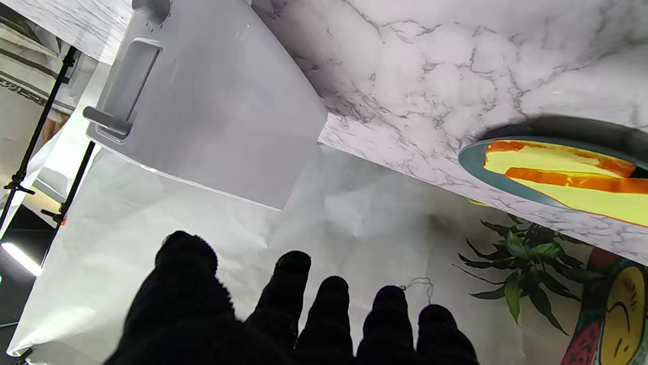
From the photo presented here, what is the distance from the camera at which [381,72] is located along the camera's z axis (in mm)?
264

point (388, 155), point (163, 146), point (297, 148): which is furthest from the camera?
point (388, 155)

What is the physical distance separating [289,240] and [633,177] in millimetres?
839

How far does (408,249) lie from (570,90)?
2.326 ft

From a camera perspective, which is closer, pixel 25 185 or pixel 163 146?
pixel 163 146

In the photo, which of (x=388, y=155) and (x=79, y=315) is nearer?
(x=388, y=155)

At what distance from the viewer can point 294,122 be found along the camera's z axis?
31.5cm

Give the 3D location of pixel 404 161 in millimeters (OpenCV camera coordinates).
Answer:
(159, -59, 512)

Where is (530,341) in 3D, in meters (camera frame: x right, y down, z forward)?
(0.545, 0.377, 0.699)

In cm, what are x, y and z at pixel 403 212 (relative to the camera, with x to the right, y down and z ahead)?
(27.1, 5.8, 88.2)

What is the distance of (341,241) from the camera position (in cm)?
91.1

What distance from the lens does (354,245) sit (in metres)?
0.894

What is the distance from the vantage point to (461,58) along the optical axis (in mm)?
200

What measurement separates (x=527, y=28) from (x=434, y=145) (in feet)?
0.760

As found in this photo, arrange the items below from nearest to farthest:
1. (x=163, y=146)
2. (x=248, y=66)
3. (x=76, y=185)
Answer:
(x=163, y=146), (x=248, y=66), (x=76, y=185)

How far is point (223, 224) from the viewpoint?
3.109 feet

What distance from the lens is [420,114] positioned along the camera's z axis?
0.310 metres

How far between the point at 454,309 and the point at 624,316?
0.407 metres

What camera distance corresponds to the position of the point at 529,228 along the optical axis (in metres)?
0.787

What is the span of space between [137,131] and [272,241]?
30.72 inches

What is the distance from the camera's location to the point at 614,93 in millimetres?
171

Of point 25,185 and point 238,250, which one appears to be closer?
point 238,250

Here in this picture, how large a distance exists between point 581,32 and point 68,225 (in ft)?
4.382
